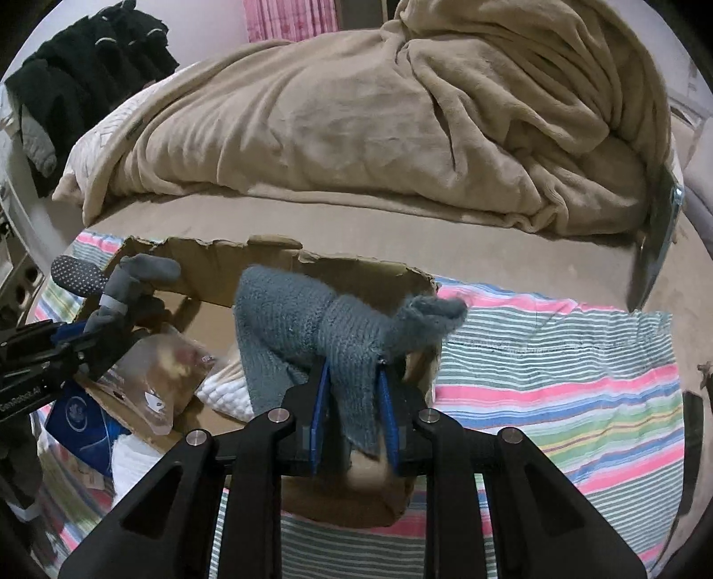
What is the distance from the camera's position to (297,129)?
0.951ft

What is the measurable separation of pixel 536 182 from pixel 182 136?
0.505m

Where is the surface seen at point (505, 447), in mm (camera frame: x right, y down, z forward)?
(43, 43, 59)

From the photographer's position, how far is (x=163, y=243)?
17.6 cm

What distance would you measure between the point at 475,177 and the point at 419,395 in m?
0.262

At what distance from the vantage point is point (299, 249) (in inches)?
5.95

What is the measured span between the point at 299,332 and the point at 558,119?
34.1cm

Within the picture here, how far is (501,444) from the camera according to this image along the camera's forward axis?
0.060m

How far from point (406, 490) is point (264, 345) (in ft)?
0.301

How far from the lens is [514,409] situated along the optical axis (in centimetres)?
14.2

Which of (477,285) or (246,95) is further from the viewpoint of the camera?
(246,95)

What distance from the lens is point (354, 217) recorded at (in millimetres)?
319

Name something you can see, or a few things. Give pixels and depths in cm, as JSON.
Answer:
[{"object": "knit sock", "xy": [329, 321], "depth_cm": 11.0}]

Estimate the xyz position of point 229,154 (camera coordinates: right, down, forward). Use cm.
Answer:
(-17.3, -19.4, 32.2)

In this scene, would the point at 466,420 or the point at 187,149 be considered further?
the point at 187,149

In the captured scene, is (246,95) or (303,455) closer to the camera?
(303,455)

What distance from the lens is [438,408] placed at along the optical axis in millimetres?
148

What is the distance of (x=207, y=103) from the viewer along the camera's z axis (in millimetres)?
320
